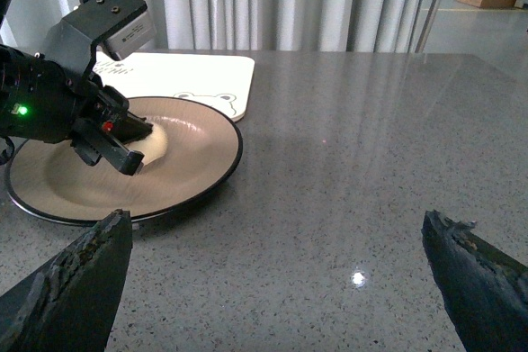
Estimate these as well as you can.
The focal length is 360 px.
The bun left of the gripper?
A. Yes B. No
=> A. Yes
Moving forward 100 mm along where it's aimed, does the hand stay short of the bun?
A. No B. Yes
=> B. Yes
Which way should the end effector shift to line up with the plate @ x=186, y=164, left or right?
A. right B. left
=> B. left
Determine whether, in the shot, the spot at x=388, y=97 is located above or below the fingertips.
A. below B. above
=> B. above
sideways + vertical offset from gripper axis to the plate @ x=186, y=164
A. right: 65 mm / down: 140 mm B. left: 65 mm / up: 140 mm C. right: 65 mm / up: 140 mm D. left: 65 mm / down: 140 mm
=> D. left: 65 mm / down: 140 mm
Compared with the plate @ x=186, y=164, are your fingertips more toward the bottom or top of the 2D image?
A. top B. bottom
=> B. bottom
